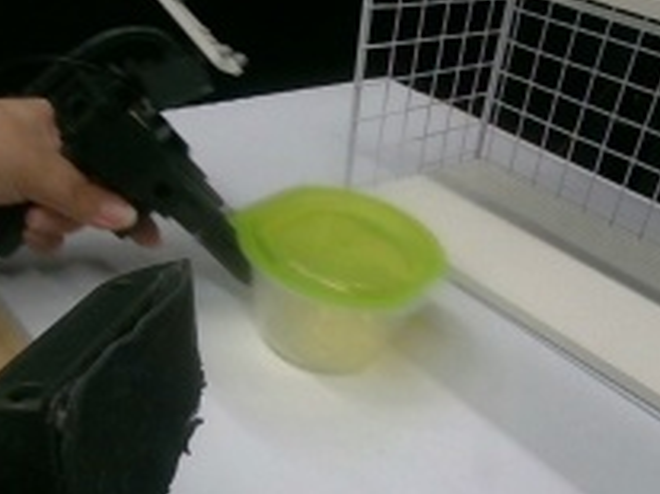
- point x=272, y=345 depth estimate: 372 millimetres.
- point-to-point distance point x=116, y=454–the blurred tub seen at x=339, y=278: 269 millimetres.
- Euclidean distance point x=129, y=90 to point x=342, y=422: 193 millimetres.
